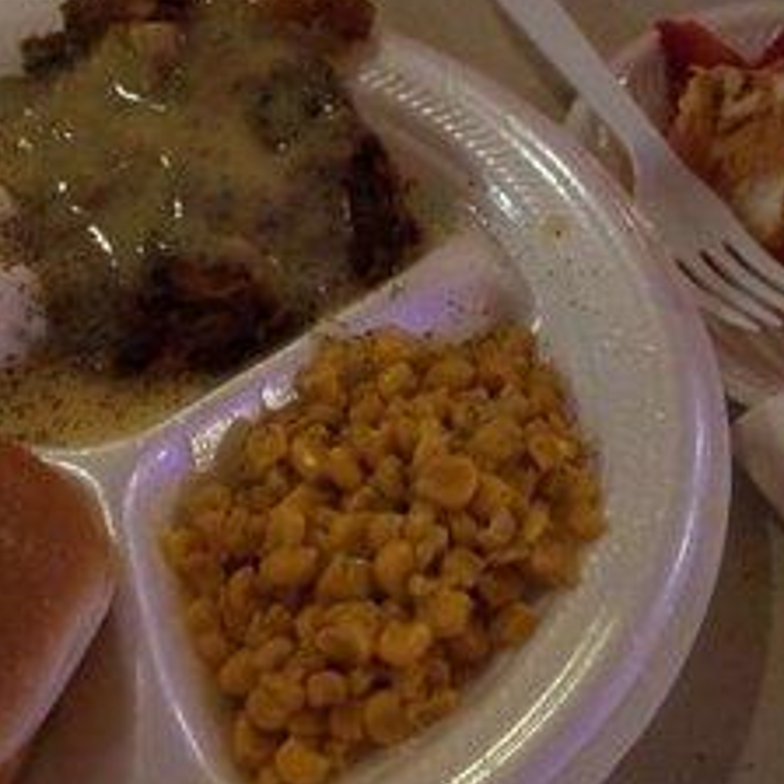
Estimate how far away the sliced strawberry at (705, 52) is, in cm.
44.1
